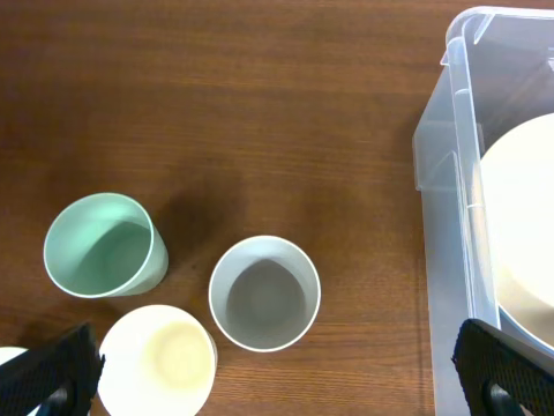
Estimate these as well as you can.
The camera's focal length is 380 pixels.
Input: Which vertical direction in the frame gets the pale green cup seen at (104, 246) over to the container seen at (538, 62)? Return JSON.
Output: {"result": "up"}
Input: To get the pale green cup seen at (104, 246) over to the grey-white cup seen at (263, 287), would it have to go right or left in the image? Return JSON.
Output: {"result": "right"}
Input: Which way must the grey-white cup seen at (263, 287) move to reach the container seen at (538, 62), left or right? Return JSON.
Output: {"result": "right"}
Input: Judging by the image, which way, down or up, should the container seen at (538, 62) go to reach the grey-white cup seen at (263, 287)? Return JSON.
Output: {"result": "down"}
